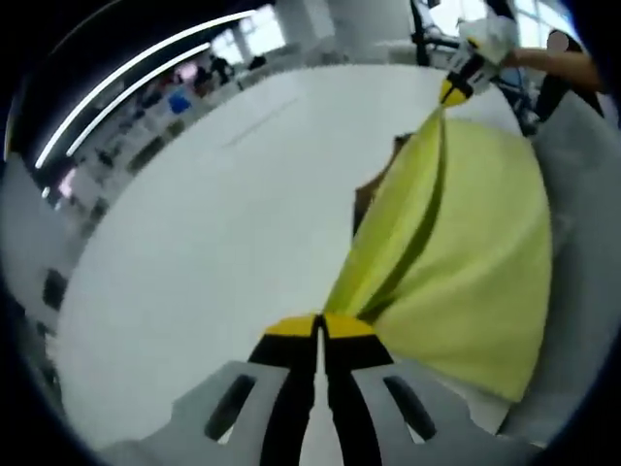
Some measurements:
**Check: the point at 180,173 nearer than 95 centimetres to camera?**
yes

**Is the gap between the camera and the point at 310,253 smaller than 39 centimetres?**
yes

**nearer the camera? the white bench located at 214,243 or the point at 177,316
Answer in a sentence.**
Between the point at 177,316 and the white bench located at 214,243, the nearer to the camera turns out to be the point at 177,316.

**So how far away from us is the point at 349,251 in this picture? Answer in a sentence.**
In this image, the depth of the point at 349,251 is roughly 17.1 centimetres.

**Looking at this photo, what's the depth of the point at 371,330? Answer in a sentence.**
The camera is separated from the point at 371,330 by 8.8 centimetres.

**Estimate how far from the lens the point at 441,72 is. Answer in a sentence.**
The range from the camera to the point at 441,72 is 49.0 centimetres.

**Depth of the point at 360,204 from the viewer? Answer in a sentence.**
In camera coordinates, the point at 360,204 has a depth of 20.6 centimetres.

